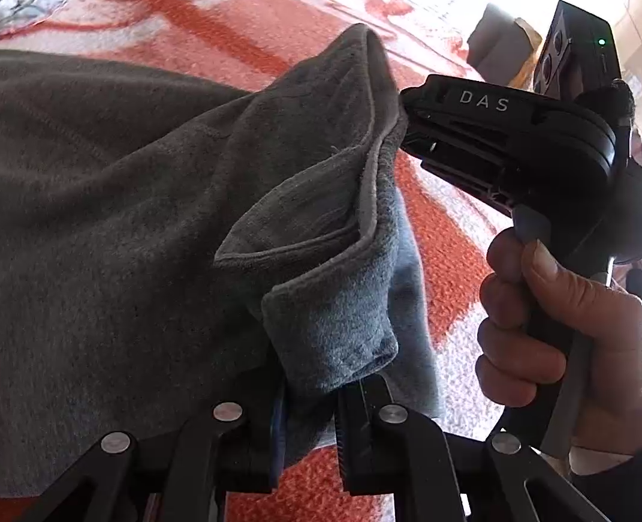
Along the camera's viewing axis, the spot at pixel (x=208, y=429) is 0.071 meters out.
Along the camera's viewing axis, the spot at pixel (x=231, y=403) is 0.079 meters out.
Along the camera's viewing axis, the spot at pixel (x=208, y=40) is 0.293 meters out.
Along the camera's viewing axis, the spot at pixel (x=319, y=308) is 0.087 meters out.
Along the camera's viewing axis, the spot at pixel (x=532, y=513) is 0.045 meters out.
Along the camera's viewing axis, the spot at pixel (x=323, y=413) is 0.098 meters out.
